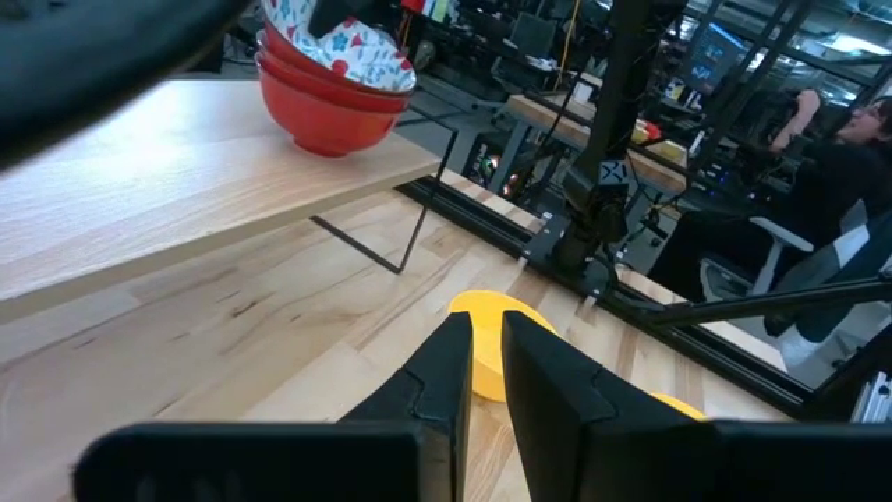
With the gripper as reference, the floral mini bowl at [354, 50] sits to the left.
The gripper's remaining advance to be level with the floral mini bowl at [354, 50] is three hundred nineteen millimetres.
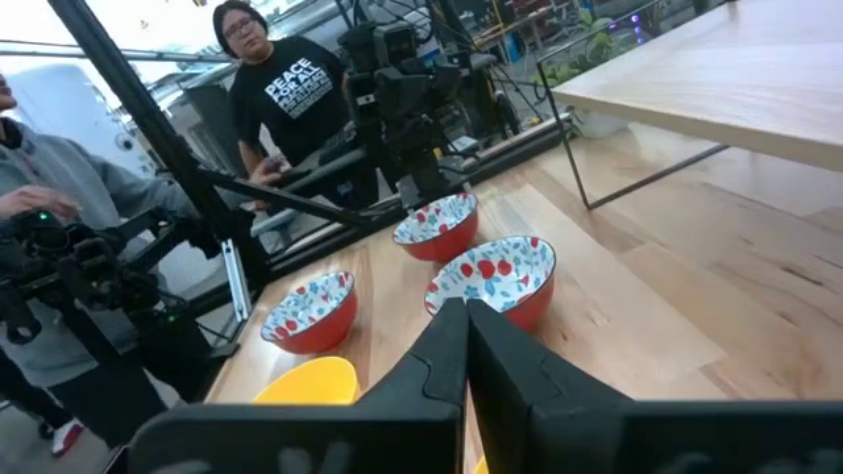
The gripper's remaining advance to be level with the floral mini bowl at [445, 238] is three hundred seventy-eight millimetres.
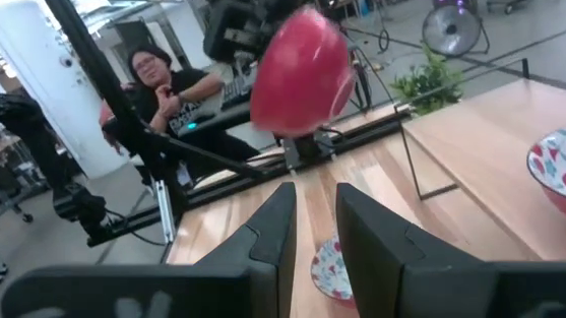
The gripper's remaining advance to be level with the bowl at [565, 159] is one hundred fifty-five millimetres.
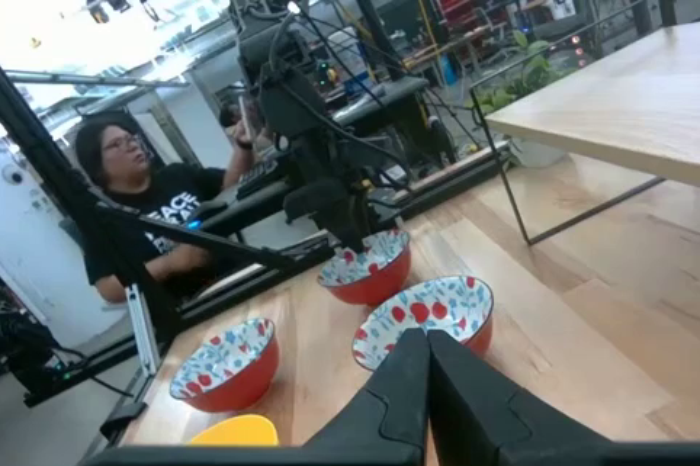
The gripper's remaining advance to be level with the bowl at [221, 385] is two hundred sixty-nine millimetres.
